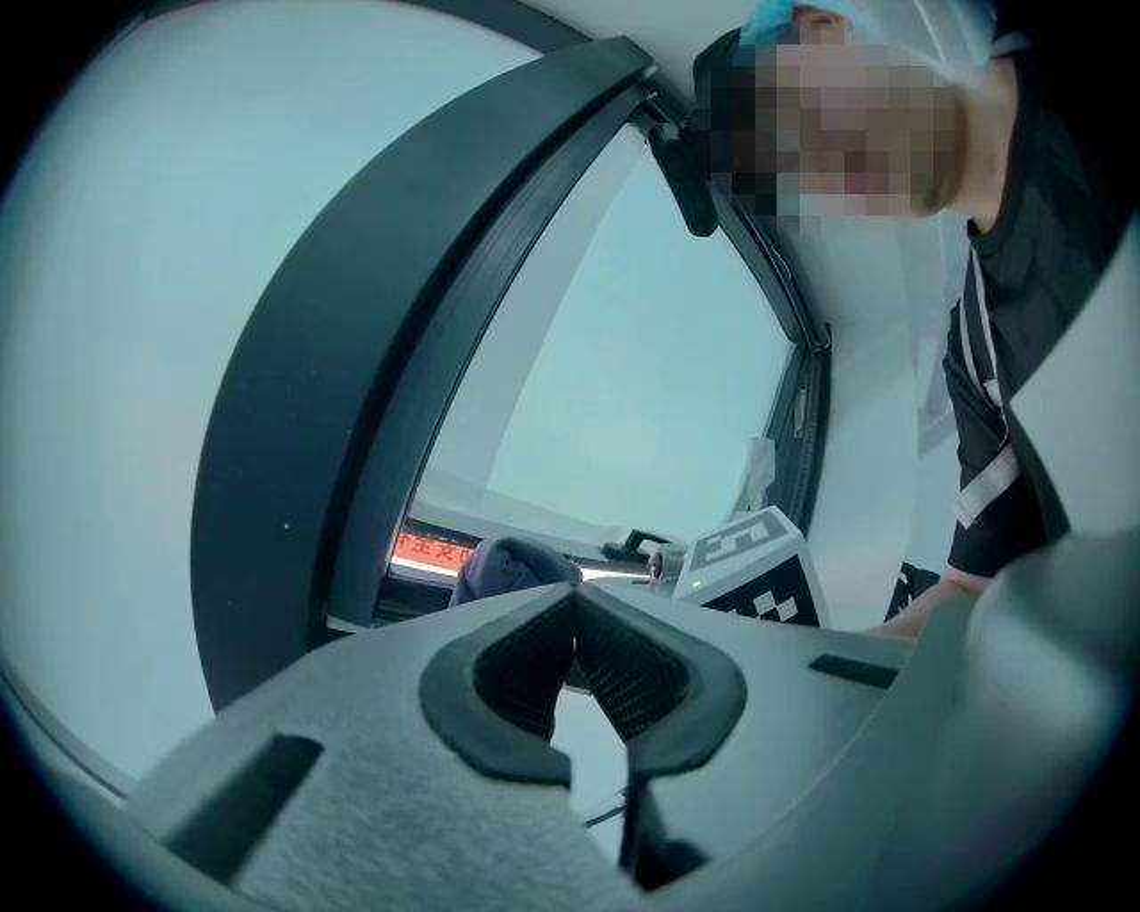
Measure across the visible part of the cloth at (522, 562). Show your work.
Physical size ~ 7.6 cm
Opposite edges: (458, 575), (565, 555)
Apparent size = sqrt((565 - 458)**2 + (575 - 555)**2) = 109 px
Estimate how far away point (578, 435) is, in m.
0.416
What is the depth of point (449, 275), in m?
0.140
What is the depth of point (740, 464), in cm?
65.9
